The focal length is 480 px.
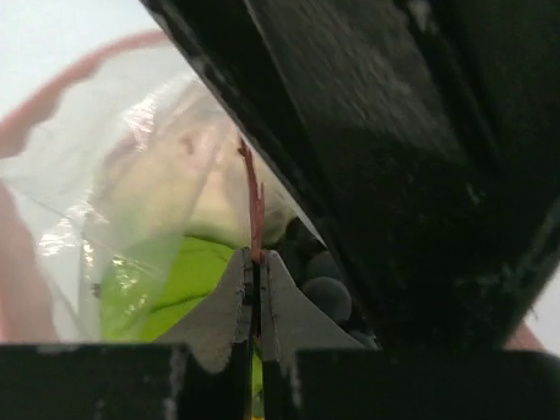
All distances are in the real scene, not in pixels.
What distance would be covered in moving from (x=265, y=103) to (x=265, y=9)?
11mm

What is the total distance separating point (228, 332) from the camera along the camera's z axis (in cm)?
8.4

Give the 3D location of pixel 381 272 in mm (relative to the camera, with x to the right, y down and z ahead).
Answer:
(14, 9, 69)

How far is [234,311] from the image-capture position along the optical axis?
0.095 meters

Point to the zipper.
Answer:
[251, 201]

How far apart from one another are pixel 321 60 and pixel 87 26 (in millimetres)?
360

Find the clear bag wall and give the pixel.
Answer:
(72, 189)

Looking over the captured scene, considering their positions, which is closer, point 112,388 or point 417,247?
point 112,388

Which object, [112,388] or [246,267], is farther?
[246,267]

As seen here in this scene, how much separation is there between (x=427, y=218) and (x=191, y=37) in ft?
0.124

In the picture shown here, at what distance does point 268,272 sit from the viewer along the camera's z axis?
121 millimetres

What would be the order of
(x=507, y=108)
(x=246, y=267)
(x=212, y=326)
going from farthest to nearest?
(x=246, y=267)
(x=212, y=326)
(x=507, y=108)

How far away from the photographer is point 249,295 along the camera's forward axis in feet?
0.345

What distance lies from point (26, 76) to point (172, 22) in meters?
0.350

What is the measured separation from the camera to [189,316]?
9.3 centimetres

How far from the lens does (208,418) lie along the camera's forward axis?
0.050 meters

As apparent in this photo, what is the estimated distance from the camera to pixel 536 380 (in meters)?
0.034

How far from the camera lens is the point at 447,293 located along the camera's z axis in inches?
2.67

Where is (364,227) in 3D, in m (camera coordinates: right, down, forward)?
(0.011, 0.002, 0.066)
